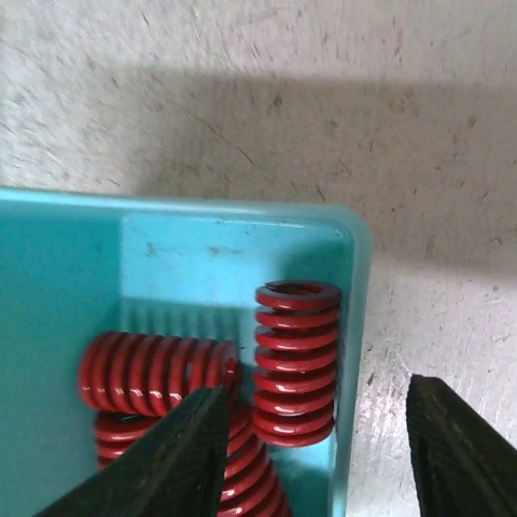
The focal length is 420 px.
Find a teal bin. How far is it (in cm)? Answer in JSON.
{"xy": [66, 268], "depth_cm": 14.3}
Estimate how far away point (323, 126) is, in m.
0.153
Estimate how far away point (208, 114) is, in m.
0.158
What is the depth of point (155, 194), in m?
0.165
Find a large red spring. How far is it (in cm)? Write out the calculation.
Location: (298, 315)
Edges: (293, 446), (299, 283)
Span in the image = √((299 − 293)² + (446 − 283)²) = 163 px
True span ≈ 5.4 cm
Distance from the camera = focal length × true span / span in the image = 420 × 5.4 / 163 = 13.9 cm
